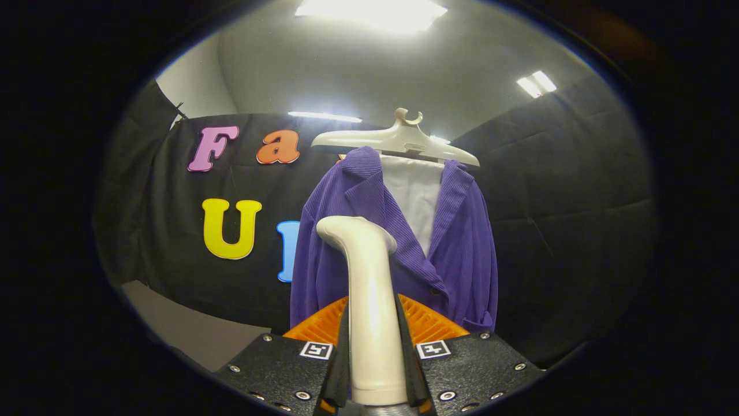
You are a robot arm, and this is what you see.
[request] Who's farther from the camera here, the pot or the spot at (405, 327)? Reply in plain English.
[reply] I don't see the pot anywhere in the frame.
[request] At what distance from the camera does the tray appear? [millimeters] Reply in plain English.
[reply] I can't see the tray here.
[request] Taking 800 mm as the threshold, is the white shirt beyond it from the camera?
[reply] No
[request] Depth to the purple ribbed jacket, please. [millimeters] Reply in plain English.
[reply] It's about 318 mm away.
